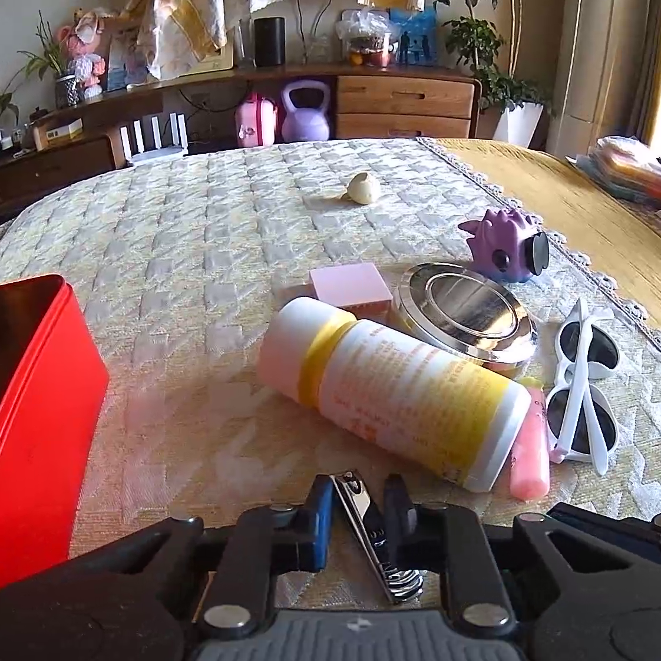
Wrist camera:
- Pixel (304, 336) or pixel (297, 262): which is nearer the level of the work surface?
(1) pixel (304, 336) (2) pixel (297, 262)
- (2) pixel (297, 262)
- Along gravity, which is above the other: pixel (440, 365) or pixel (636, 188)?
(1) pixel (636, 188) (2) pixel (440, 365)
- (2) pixel (440, 365)
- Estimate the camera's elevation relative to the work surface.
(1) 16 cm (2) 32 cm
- (1) 16 cm
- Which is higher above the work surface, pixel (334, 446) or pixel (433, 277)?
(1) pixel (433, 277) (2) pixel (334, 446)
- (1) pixel (433, 277)
